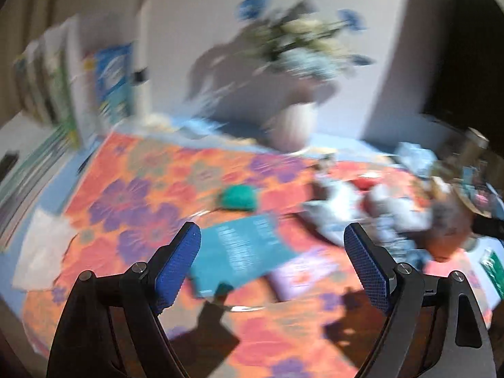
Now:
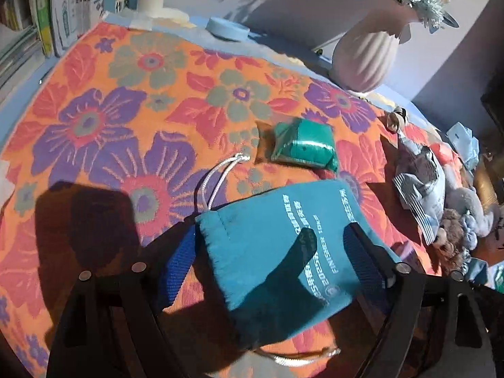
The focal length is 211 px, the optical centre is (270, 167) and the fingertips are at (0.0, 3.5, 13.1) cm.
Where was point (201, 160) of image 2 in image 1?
[184, 213]
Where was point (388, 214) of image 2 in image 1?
[306, 230]
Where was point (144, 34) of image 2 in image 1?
[143, 141]
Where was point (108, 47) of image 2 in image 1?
[123, 150]
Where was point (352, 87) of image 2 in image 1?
[289, 150]
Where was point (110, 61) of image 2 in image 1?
[126, 160]
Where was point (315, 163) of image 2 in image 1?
[243, 207]
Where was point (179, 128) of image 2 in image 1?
[172, 199]
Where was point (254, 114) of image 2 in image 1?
[212, 186]
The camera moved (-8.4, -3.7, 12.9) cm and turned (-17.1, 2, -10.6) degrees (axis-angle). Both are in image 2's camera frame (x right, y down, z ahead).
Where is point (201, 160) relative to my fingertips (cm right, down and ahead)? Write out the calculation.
In image 1: (184, 213)
Lens distortion: too large to triangulate
Depth ~ 14.2 cm
Right of the camera ~ -4.8 cm
Down from the camera ~ -0.5 cm
From the fingertips = (right, down, depth) - fingertips = (-4.8, -0.5, 14.2) - (0.0, 3.5, 13.1) = (-4.8, -4.0, 1.1) cm
Between the fingers? no
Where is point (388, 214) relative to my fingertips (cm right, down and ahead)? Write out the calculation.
In image 1: (306, 230)
Lens distortion: too large to triangulate
Depth ~ 17.7 cm
Right of the camera ~ 11.4 cm
Down from the camera ~ 4.5 cm
From the fingertips = (right, down, depth) - fingertips = (11.4, 4.5, 17.7) - (0.0, 3.5, 13.1) = (11.4, 1.0, 4.6) cm
Between the fingers? no
